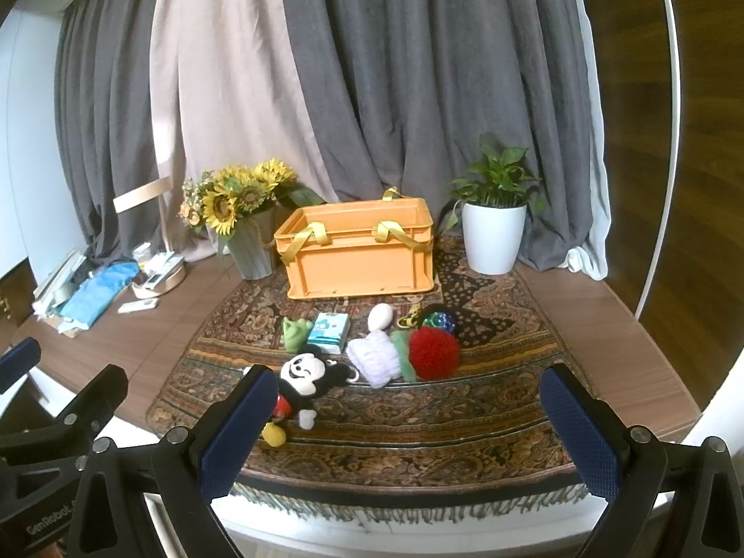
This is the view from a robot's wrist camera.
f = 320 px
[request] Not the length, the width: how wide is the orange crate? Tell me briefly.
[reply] I'd say 28.4 centimeters.
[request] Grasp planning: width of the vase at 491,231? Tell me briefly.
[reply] Somewhere near 12.2 centimeters.
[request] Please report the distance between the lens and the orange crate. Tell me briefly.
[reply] Close to 57.6 centimeters.
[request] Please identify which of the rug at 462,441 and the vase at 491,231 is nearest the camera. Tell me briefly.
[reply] The rug.
